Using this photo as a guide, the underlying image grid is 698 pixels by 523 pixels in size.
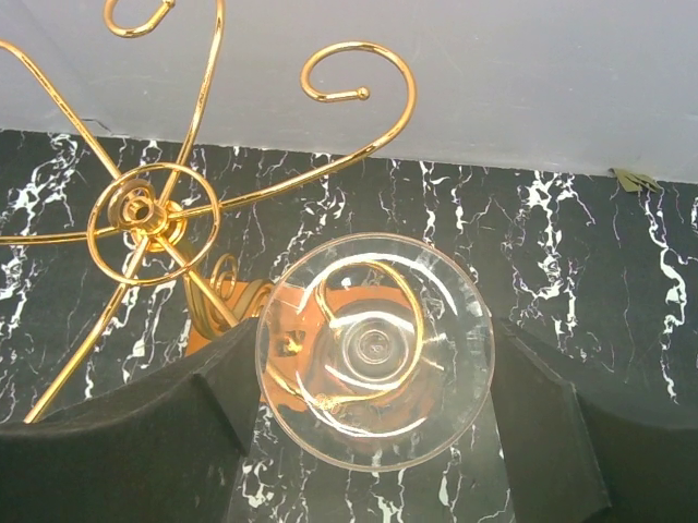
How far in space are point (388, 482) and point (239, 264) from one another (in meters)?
0.281

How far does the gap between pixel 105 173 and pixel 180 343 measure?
0.237 meters

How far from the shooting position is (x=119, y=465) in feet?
0.219

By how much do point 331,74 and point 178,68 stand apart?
6.00 inches

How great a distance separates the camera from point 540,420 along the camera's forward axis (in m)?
0.095

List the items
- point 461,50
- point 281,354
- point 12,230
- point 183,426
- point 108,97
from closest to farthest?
point 183,426 → point 281,354 → point 461,50 → point 108,97 → point 12,230

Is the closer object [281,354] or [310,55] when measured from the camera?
[281,354]

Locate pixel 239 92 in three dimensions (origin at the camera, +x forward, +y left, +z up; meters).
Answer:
(0.500, 0.113, 0.176)

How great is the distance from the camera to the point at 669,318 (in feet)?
1.597

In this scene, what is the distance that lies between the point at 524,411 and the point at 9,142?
71.3 cm

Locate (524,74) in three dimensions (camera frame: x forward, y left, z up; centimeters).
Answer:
(42.5, -16.1, 17.2)

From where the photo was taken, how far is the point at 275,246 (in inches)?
21.50

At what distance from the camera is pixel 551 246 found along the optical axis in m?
0.522

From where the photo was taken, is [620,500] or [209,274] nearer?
[620,500]

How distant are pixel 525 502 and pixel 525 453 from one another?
1.2 centimetres

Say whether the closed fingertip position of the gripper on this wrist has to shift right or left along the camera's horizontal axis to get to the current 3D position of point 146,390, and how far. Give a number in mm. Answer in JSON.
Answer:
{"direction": "left", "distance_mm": 41}

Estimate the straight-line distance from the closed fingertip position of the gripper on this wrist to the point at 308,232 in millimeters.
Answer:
407

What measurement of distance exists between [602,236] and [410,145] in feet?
0.804

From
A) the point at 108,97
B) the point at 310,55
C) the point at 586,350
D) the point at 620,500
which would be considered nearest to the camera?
the point at 620,500

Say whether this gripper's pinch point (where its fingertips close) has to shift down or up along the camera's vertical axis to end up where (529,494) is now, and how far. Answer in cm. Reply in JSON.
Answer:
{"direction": "down", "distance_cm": 3.4}

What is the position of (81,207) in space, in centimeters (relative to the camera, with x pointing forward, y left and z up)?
(58.0, 31.5, 6.3)

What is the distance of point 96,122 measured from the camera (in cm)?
58.9

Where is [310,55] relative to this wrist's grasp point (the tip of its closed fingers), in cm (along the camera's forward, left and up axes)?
(28.8, 3.8, 20.8)

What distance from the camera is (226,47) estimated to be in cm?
44.2

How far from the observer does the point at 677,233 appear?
516 mm

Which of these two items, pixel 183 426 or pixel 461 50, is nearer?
pixel 183 426

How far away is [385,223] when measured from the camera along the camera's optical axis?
1.791 feet
